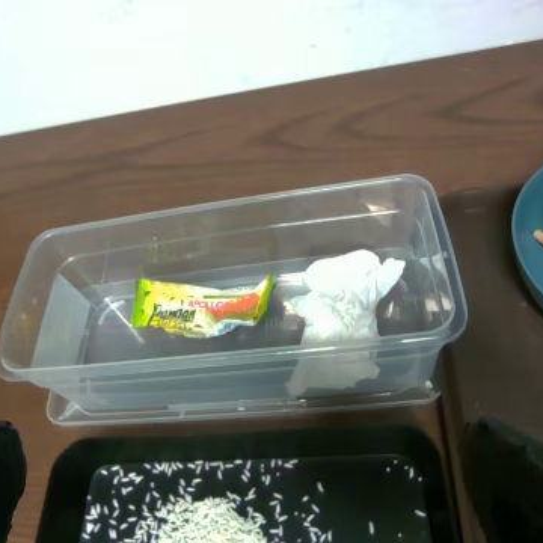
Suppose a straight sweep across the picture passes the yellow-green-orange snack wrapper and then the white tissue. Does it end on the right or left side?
Right
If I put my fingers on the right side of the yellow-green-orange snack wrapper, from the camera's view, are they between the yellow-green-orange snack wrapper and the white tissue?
Yes
